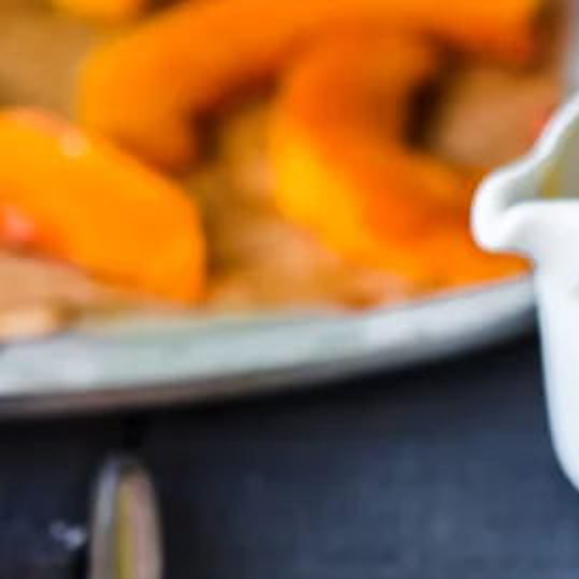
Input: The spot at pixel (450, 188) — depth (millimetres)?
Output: Close to 749mm.
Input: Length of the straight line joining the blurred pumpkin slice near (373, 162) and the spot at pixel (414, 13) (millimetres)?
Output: Approximately 105mm.
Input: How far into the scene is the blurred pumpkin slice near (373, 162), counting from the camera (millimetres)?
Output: I'd estimate 743mm.
